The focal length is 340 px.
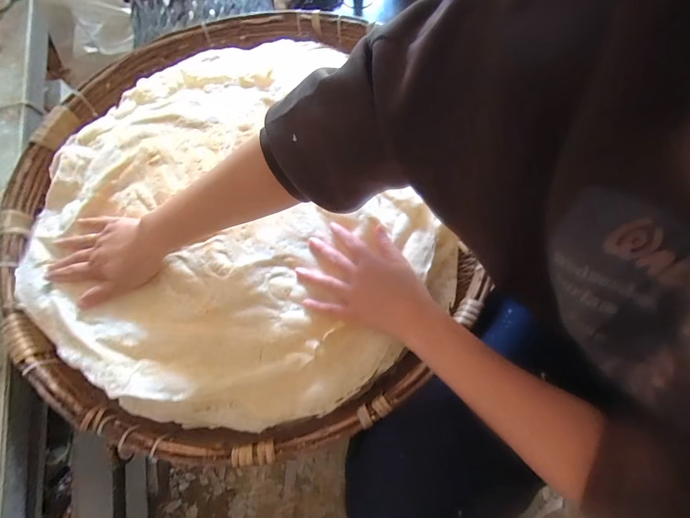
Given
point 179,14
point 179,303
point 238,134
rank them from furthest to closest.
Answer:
point 179,14, point 238,134, point 179,303

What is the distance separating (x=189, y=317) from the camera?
1.367 ft

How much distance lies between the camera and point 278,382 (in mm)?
400

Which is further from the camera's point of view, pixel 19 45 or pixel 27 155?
pixel 19 45

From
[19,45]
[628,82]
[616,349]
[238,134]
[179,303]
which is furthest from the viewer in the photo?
[19,45]

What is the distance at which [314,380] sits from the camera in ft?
1.329

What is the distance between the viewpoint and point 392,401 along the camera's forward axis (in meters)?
0.406

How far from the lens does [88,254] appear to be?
0.438 metres

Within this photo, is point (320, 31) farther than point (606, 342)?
Yes

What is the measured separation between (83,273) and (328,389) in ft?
1.114

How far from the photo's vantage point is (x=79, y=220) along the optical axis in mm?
464

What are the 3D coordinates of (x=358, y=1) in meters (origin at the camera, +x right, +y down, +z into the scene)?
(0.048, -0.913, 1.219)

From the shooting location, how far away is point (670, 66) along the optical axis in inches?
6.25

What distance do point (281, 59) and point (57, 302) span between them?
515mm

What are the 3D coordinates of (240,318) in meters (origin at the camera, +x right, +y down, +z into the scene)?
(-0.126, 0.073, 0.413)

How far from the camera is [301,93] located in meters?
0.284

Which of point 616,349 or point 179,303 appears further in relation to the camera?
point 179,303

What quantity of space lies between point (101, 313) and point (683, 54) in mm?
548

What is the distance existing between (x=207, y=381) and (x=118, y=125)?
1.299ft

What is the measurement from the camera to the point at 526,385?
0.971 ft

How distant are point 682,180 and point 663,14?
87 mm

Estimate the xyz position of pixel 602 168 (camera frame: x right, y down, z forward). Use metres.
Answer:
(0.156, -0.054, 0.206)

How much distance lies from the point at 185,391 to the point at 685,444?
437mm
